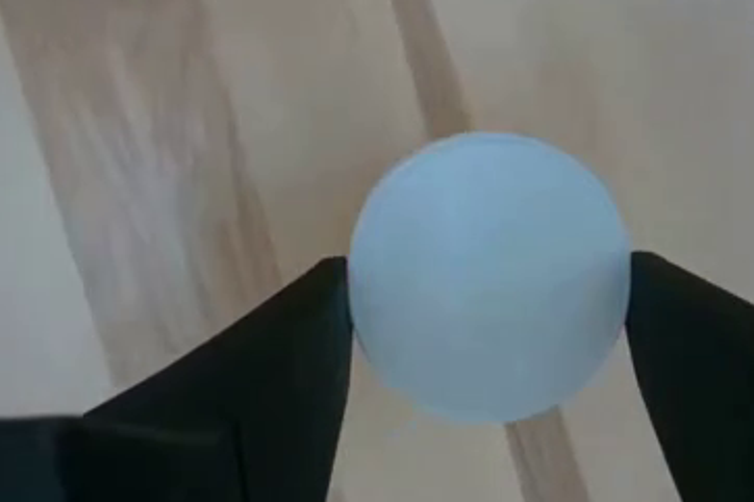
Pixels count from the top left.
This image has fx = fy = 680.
<question>the round white-capped medicine bottle how wide
Give it in mm. Roughly is fine. Number only.</question>
<answer>42</answer>
<question>What's the depth to the round white-capped medicine bottle in mm? Roughly is fine. Number only.</question>
<answer>99</answer>
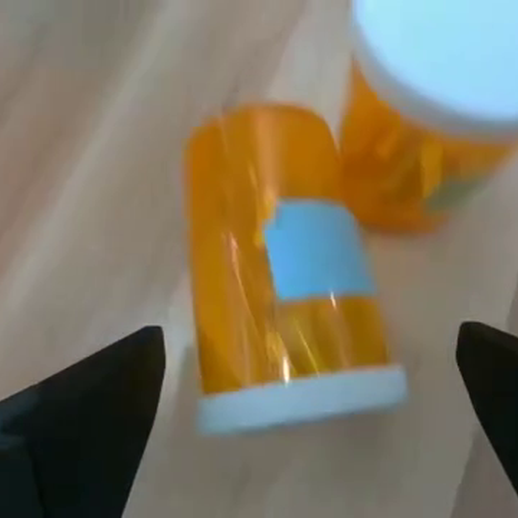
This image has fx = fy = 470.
<question>the small orange medicine bottle at pixel (x=284, y=311) how wide
Give it in mm. Roughly is fine. Number only.</question>
<answer>37</answer>
<question>What's the depth to the wide-capped bottle at pixel (x=478, y=87) in mm? Roughly is fine. Number only.</question>
<answer>70</answer>
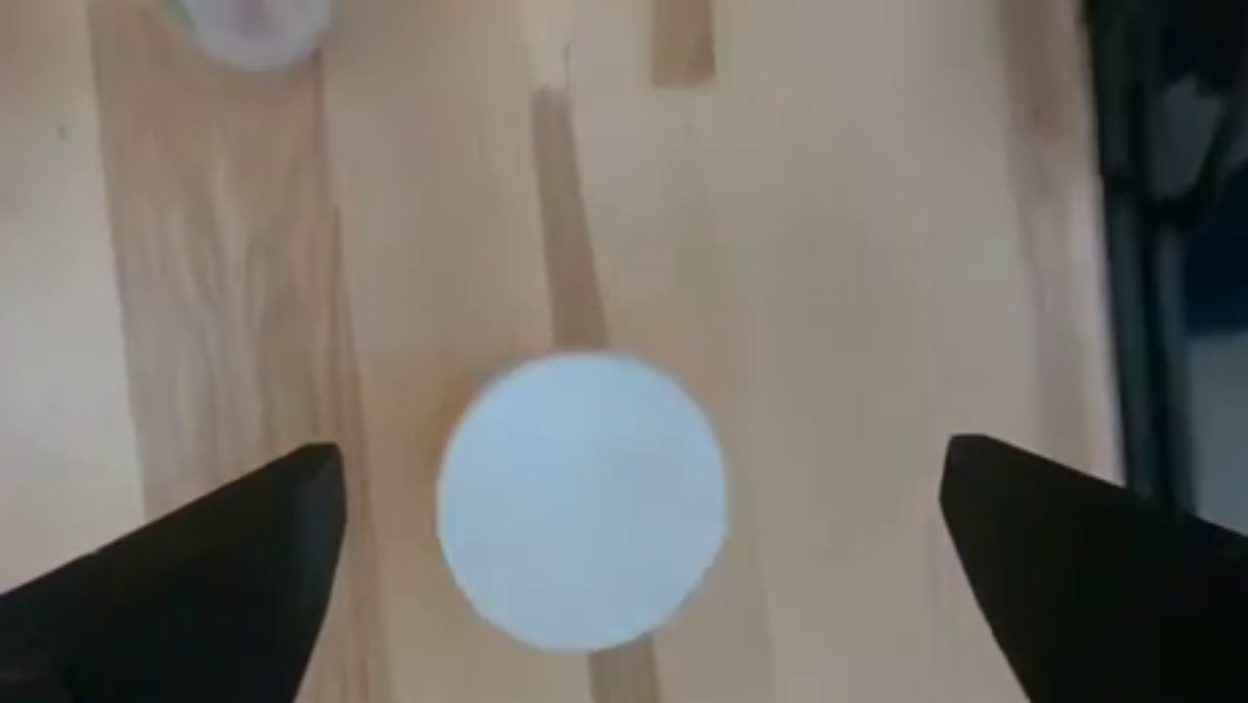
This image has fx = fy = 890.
<question>the white-capped bottle how wide
Give it in mm. Roughly is fine. Number only.</question>
<answer>45</answer>
<question>What's the depth to the white-capped bottle in mm? Roughly is fine. Number only.</question>
<answer>133</answer>
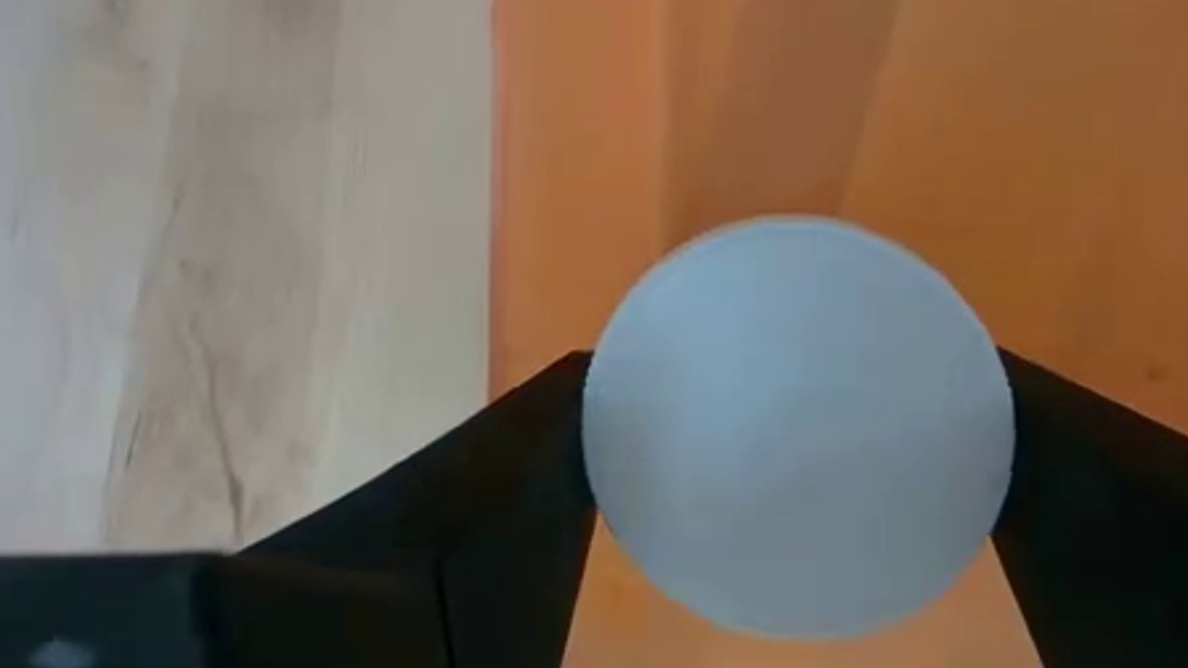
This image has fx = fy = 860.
<question>the white-capped medicine bottle how wide
Give it in mm. Roughly is fine. Number only.</question>
<answer>45</answer>
<question>What's the depth to the white-capped medicine bottle in mm? Roughly is fine. Number only.</question>
<answer>87</answer>
